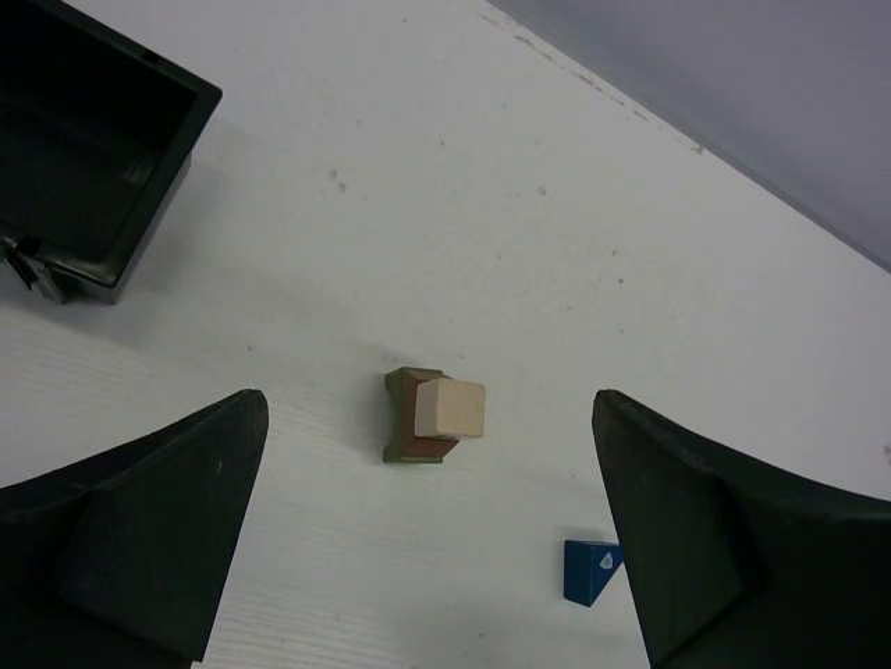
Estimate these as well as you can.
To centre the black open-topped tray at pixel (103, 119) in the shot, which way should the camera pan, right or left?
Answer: left
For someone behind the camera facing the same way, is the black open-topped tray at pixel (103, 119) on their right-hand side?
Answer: no
